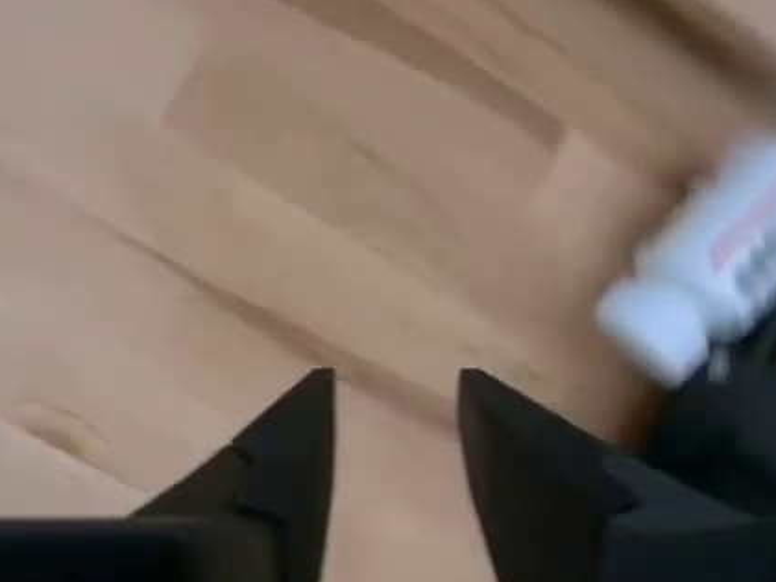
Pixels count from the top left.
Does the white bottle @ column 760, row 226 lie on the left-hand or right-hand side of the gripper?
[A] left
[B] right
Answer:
B
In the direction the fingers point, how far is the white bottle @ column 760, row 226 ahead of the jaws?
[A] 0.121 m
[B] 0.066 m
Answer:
A
